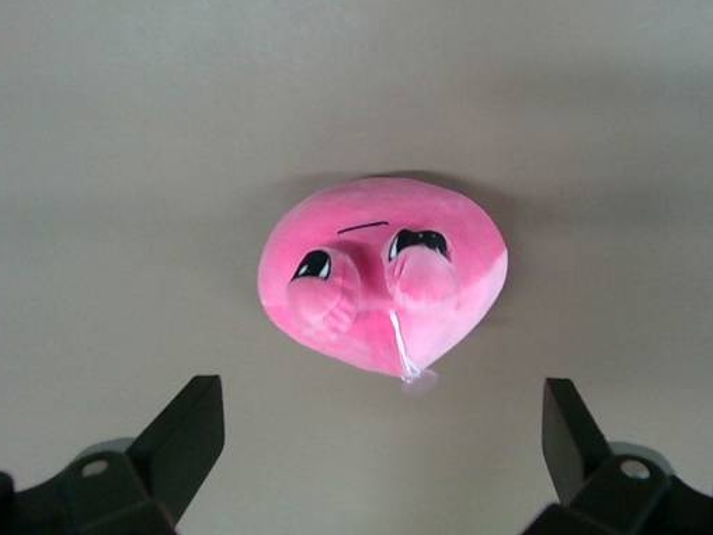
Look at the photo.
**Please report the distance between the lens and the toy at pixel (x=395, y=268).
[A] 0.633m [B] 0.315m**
[B] 0.315m

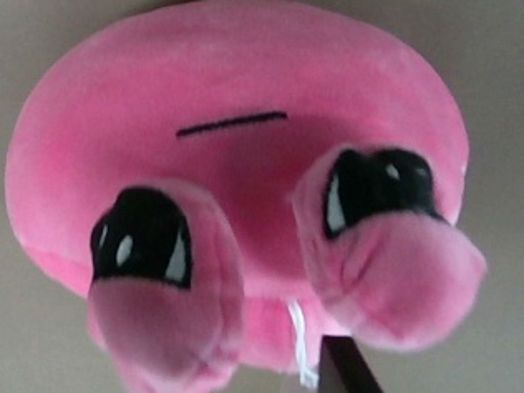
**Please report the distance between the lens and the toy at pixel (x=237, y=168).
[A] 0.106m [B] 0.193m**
[B] 0.193m

